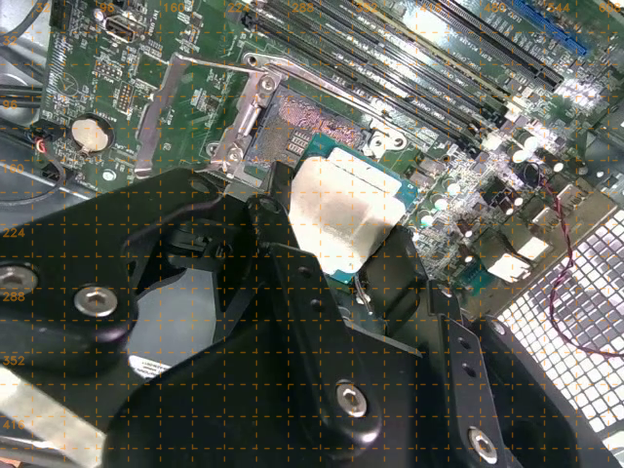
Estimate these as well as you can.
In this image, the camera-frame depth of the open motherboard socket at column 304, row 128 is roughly 0.22 metres.
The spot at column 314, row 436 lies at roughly 0.06 metres from the camera.
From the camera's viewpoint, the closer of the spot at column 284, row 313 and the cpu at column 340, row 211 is the spot at column 284, row 313.
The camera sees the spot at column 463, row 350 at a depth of 0.09 metres.
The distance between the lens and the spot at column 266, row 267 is 0.09 metres.
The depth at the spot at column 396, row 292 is 0.14 metres.
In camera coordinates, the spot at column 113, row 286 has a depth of 0.07 metres.
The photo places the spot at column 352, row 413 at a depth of 0.06 metres.
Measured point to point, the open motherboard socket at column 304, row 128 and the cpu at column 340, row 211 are 0.09 metres apart.
